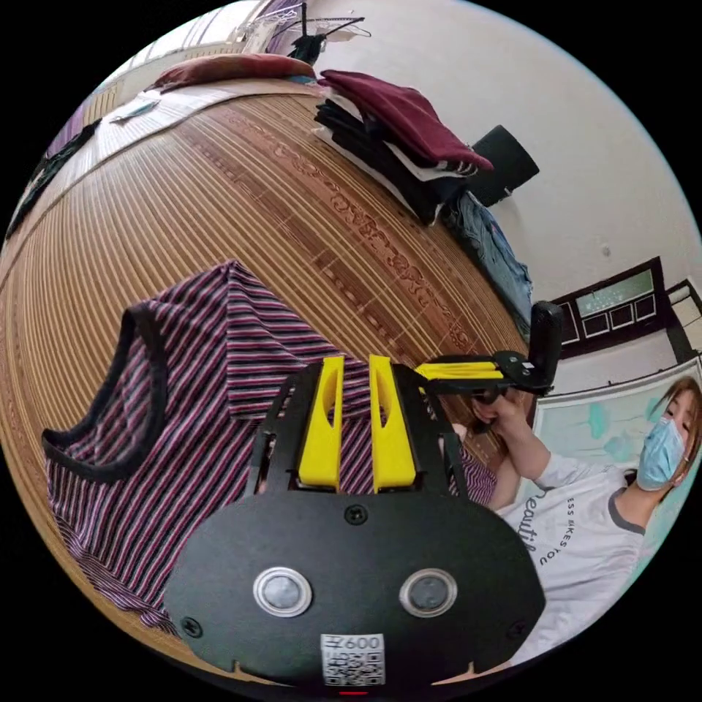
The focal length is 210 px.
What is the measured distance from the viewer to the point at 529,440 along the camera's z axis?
34.4 centimetres

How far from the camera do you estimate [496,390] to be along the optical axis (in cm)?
26.8

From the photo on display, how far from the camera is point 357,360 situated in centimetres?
28.4

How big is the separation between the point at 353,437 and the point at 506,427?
12.30 inches

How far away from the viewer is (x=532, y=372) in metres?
0.263

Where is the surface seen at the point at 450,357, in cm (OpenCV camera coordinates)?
(16.4, 0.1, 33.4)

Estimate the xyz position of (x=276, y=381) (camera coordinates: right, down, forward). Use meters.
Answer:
(-0.091, 0.028, 0.222)

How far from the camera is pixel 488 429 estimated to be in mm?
365

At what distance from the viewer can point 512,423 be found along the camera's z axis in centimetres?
31.3

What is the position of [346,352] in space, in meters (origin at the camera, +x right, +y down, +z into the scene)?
(-0.012, -0.007, 0.278)

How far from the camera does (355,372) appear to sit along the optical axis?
0.910 feet

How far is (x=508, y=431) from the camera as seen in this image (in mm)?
332

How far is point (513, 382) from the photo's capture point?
0.260m
